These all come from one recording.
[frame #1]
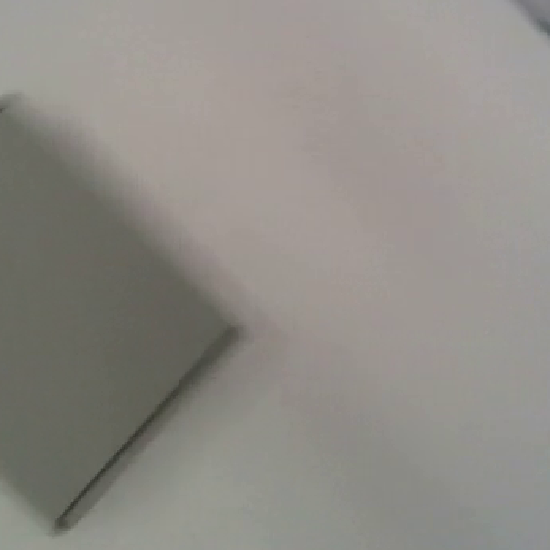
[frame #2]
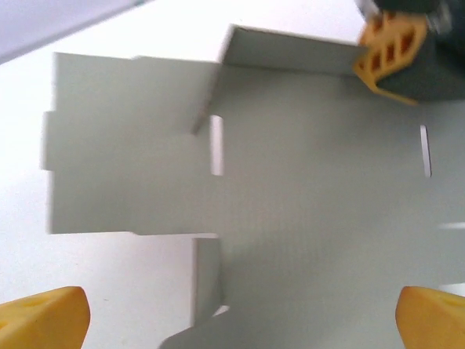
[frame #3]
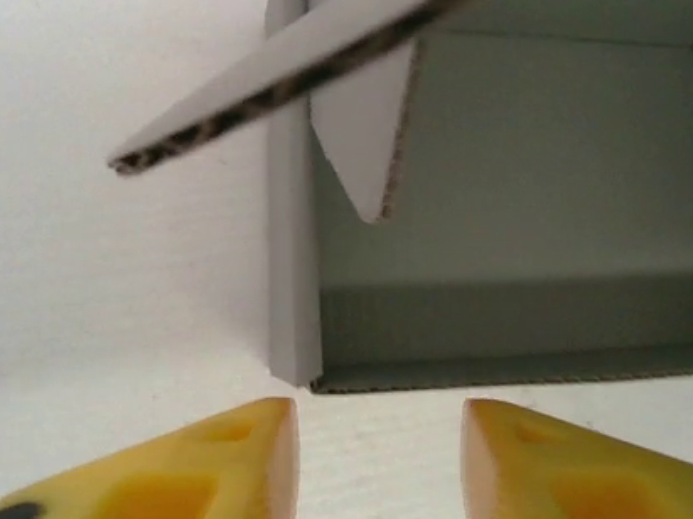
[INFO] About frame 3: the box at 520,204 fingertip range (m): 0.12
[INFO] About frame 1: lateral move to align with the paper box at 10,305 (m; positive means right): -0.11
